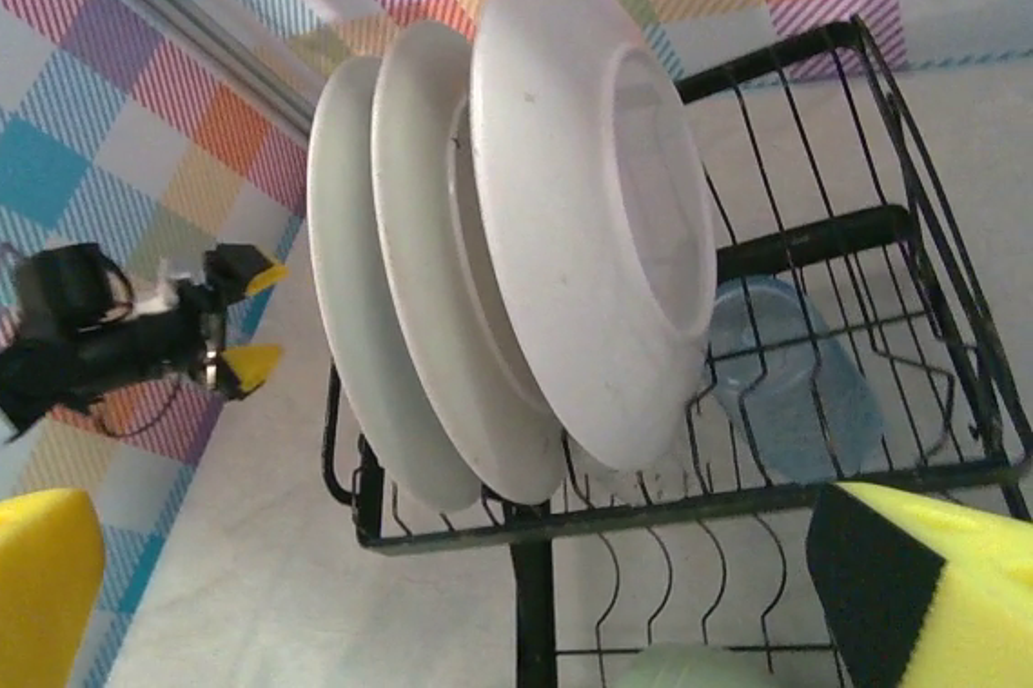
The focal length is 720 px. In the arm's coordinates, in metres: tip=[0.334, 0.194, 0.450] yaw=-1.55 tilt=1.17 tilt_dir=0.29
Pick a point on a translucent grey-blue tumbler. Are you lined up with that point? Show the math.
Translucent grey-blue tumbler: at (788, 380)
Spot straight below the gripper: below the picture
Error right in the picture ~ 0.022 m
Error up in the picture ~ 0.129 m
Picture right, in the arm's axes = (cos(yaw), sin(yaw)) = (cos(-1.55), sin(-1.55)) = (0.021, -1.000)
Picture up, in the arm's axes = (-sin(yaw), cos(yaw)) = (1.000, 0.021)
Move = error right * picture right + error up * picture up = 0.022 * (0.021, -1.000) + 0.129 * (1.000, 0.021) = (0.129, -0.019) m
New position = tip + move = (0.334, 0.194) + (0.129, -0.019) = (0.463, 0.175) m
Distance to move = sqrt(0.129**2 + (-0.019)**2) = 0.130 m
Lined up (within 0.02 m)? 0.130 >= 0.02, so no
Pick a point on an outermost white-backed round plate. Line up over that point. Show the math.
Outermost white-backed round plate: at (589, 216)
Spot straight below the gripper: below the picture
Error right in the picture ~ -0.002 m
Error up in the picture ~ 0.108 m
Picture right, in the arm's axes = (cos(yaw), sin(yaw)) = (cos(-1.55), sin(-1.55)) = (0.021, -1.000)
Picture up, in the arm's axes = (-sin(yaw), cos(yaw)) = (1.000, 0.021)
Move = error right * picture right + error up * picture up = -0.002 * (0.021, -1.000) + 0.108 * (1.000, 0.021) = (0.108, 0.004) m
New position = tip + move = (0.334, 0.194) + (0.108, 0.004) = (0.442, 0.198) m
Distance to move = sqrt(0.108**2 + 0.004**2) = 0.108 m
Already lined up (within 0.02 m)? 0.108 >= 0.02, so no
